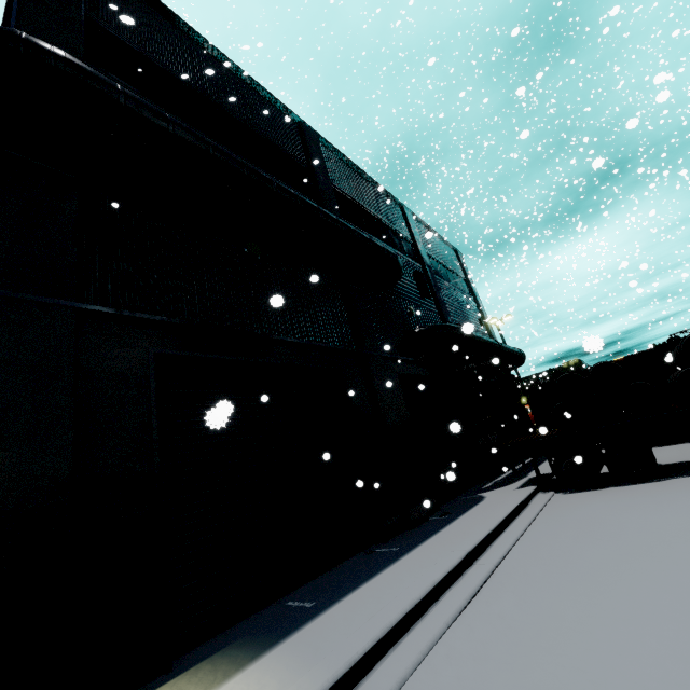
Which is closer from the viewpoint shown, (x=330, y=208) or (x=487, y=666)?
(x=487, y=666)

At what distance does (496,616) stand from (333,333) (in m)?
7.15

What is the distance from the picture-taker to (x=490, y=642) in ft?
12.2

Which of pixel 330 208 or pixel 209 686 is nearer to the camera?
pixel 209 686

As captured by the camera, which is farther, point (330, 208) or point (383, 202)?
point (383, 202)

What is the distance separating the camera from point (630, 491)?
825 centimetres

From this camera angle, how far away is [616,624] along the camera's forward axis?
3.47m

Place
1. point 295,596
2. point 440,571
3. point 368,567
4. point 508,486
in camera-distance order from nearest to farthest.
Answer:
point 440,571, point 295,596, point 368,567, point 508,486

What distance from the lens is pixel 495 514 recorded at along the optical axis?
8.02 m

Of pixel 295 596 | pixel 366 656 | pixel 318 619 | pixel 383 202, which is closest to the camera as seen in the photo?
pixel 366 656

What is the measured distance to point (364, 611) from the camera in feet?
15.1

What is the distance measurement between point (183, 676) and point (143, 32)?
1336cm

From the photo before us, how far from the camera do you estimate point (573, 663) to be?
121 inches

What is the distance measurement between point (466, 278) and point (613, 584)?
75.5 feet

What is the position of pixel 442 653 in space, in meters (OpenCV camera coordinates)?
(1.05, 3.33, 3.72)

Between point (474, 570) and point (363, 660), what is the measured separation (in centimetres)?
279

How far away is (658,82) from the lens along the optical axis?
4453 millimetres

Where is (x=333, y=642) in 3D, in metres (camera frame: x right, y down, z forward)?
(-0.13, 3.46, 4.02)

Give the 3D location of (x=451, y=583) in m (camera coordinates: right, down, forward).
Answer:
(1.62, 3.64, 5.25)

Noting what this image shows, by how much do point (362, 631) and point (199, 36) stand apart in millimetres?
14979

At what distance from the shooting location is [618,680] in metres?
2.76

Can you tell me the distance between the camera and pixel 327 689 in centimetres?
320

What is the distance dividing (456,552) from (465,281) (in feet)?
71.9
